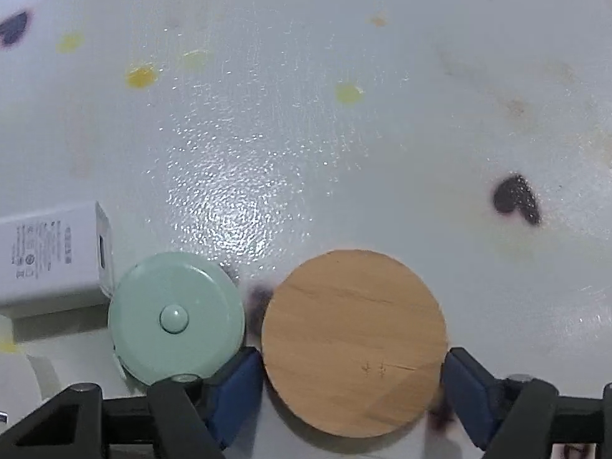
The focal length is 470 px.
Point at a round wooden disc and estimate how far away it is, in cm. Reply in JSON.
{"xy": [353, 343], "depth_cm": 14.4}
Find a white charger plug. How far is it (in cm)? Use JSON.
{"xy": [42, 259], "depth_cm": 13.8}
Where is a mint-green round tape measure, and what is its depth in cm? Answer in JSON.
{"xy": [177, 317], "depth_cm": 15.2}
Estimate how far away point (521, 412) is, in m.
0.086
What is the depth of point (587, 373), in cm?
19.5
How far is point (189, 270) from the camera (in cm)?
15.9
